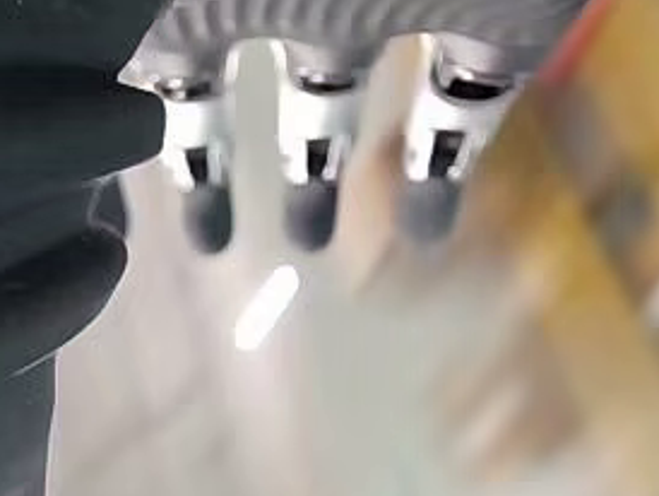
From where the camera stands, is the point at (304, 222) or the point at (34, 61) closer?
the point at (34, 61)
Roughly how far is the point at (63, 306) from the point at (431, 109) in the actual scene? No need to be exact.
114 mm
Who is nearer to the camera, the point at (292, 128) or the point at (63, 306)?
the point at (63, 306)
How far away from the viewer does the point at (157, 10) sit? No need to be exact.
66 mm
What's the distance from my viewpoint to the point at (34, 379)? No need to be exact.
78 mm
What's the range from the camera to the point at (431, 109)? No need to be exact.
168 mm
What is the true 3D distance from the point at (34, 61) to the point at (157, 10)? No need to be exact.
13 mm
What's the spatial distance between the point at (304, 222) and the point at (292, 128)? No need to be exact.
29 mm
